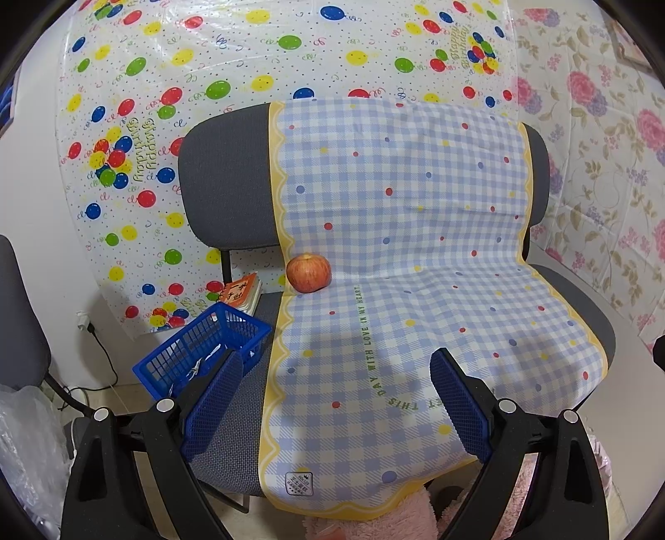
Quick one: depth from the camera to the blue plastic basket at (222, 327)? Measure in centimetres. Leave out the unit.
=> 35.8
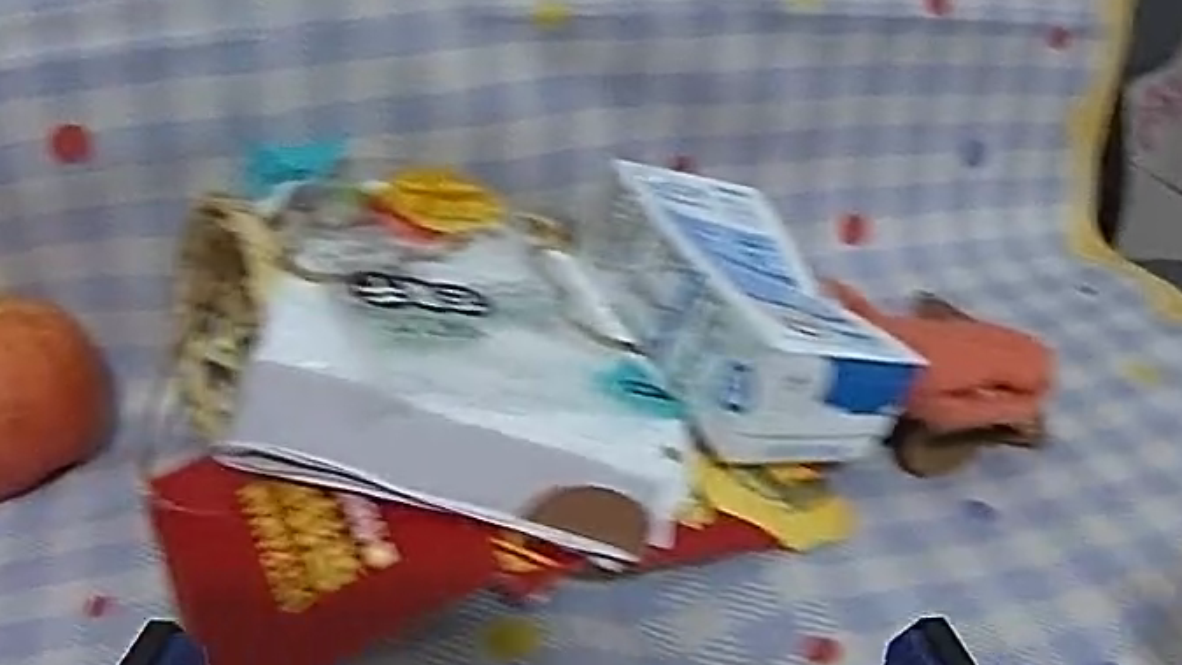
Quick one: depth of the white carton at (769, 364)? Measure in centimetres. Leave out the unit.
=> 28.6
